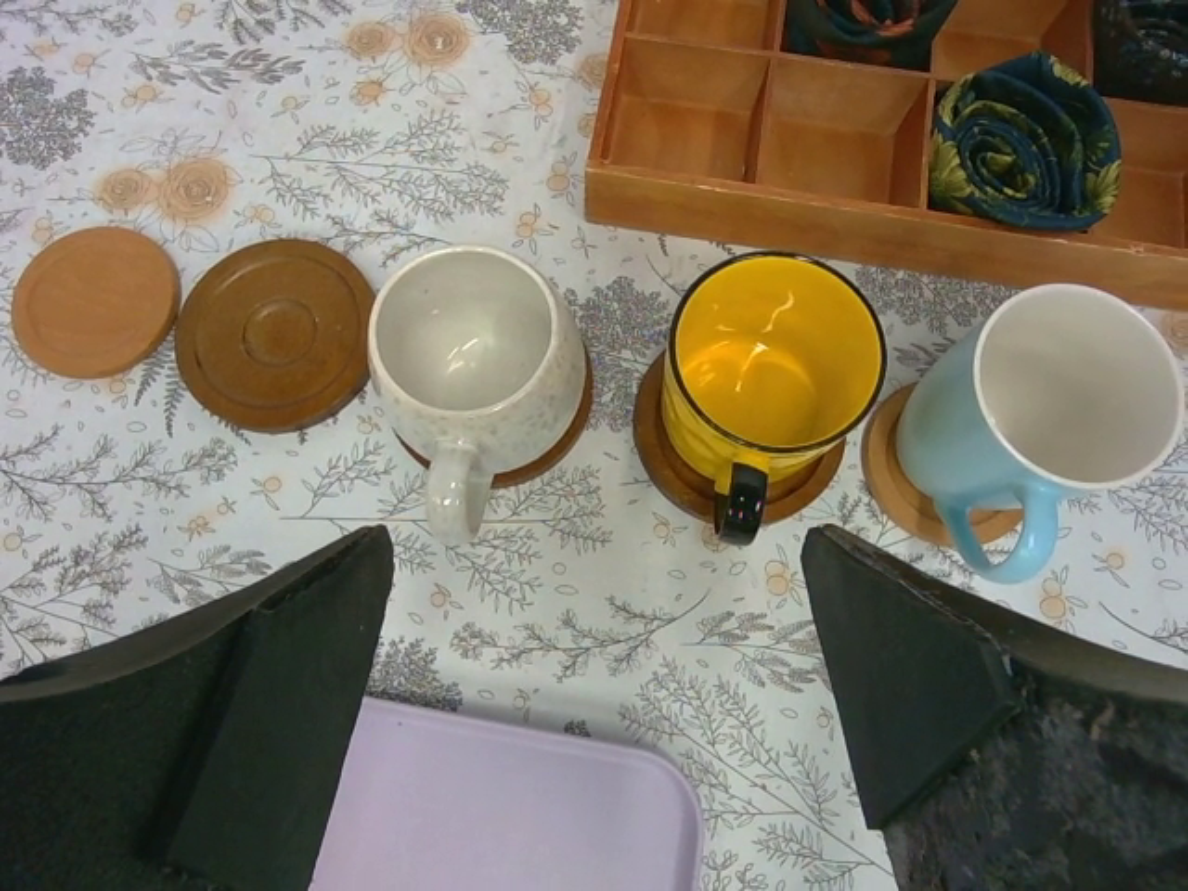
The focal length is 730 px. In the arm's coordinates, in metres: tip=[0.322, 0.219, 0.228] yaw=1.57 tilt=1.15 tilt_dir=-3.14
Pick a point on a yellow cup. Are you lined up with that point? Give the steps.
Yellow cup: at (776, 351)
Spot straight below the gripper: (607, 612)
Error right in the image ≈ 0.088 m
Error up in the image ≈ 0.130 m
Image right, in the arm's axes = (cos(yaw), sin(yaw)) = (cos(1.57), sin(1.57)) = (0.001, 1.000)
Image up, in the arm's axes = (-sin(yaw), cos(yaw)) = (-1.000, 0.001)
Move = error right * image right + error up * image up = 0.088 * (0.001, 1.000) + 0.130 * (-1.000, 0.001) = (-0.130, 0.088) m
New position = tip + move = (0.322, 0.219) + (-0.130, 0.088) = (0.192, 0.307) m
Length of the move = sqrt((-0.130)^2 + 0.088^2) = 0.157 m
Lined up (within 0.02 m)? 0.157 >= 0.02, so no
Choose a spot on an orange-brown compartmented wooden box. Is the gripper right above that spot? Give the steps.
Orange-brown compartmented wooden box: at (736, 140)
Spot straight below the gripper: (607, 612)
Error right in the image ≈ 0.075 m
Error up in the image ≈ 0.269 m
Image right, in the arm's axes = (cos(yaw), sin(yaw)) = (cos(1.57), sin(1.57)) = (0.001, 1.000)
Image up, in the arm's axes = (-sin(yaw), cos(yaw)) = (-1.000, 0.001)
Move = error right * image right + error up * image up = 0.075 * (0.001, 1.000) + 0.269 * (-1.000, 0.001) = (-0.269, 0.075) m
New position = tip + move = (0.322, 0.219) + (-0.269, 0.075) = (0.053, 0.294) m
Length of the move = sqrt((-0.269)^2 + 0.075^2) = 0.279 m
Lined up (within 0.02 m)? 0.279 >= 0.02, so no
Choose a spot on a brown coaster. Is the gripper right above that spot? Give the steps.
Brown coaster: at (910, 509)
Spot straight below the gripper: (607, 612)
Error right in the image ≈ 0.153 m
Error up in the image ≈ 0.050 m
Image right, in the arm's axes = (cos(yaw), sin(yaw)) = (cos(1.57), sin(1.57)) = (0.001, 1.000)
Image up, in the arm's axes = (-sin(yaw), cos(yaw)) = (-1.000, 0.001)
Move = error right * image right + error up * image up = 0.153 * (0.001, 1.000) + 0.050 * (-1.000, 0.001) = (-0.050, 0.153) m
New position = tip + move = (0.322, 0.219) + (-0.050, 0.153) = (0.272, 0.372) m
Length of the move = sqrt((-0.050)^2 + 0.153^2) = 0.161 m
Lined up (within 0.02 m)? 0.161 >= 0.02, so no
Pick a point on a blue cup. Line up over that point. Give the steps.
Blue cup: at (1053, 407)
Spot straight below the gripper: (607, 612)
Error right in the image ≈ 0.208 m
Error up in the image ≈ 0.089 m
Image right, in the arm's axes = (cos(yaw), sin(yaw)) = (cos(1.57), sin(1.57)) = (0.001, 1.000)
Image up, in the arm's axes = (-sin(yaw), cos(yaw)) = (-1.000, 0.001)
Move = error right * image right + error up * image up = 0.208 * (0.001, 1.000) + 0.089 * (-1.000, 0.001) = (-0.089, 0.208) m
New position = tip + move = (0.322, 0.219) + (-0.089, 0.208) = (0.233, 0.427) m
Length of the move = sqrt((-0.089)^2 + 0.208^2) = 0.226 m
Lined up already (within 0.02 m)? 0.226 >= 0.02, so no
